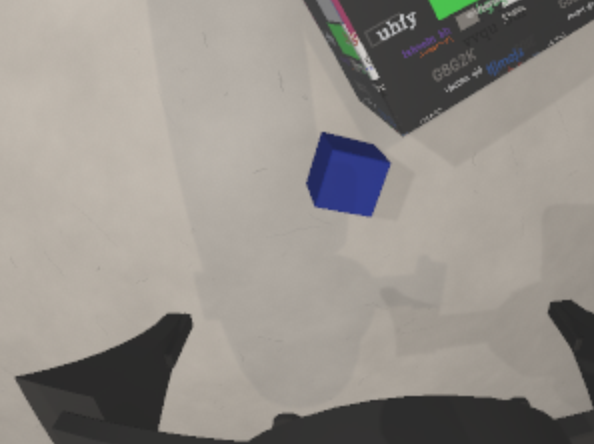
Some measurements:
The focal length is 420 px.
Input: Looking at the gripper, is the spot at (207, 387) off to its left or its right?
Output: left
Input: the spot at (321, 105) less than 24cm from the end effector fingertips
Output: yep
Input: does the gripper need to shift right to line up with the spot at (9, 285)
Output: nope
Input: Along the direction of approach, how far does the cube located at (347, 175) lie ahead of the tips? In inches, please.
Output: about 4.3in
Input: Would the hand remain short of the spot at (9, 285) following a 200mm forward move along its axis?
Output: nope
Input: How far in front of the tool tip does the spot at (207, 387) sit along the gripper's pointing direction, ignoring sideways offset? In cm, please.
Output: about 13.2cm
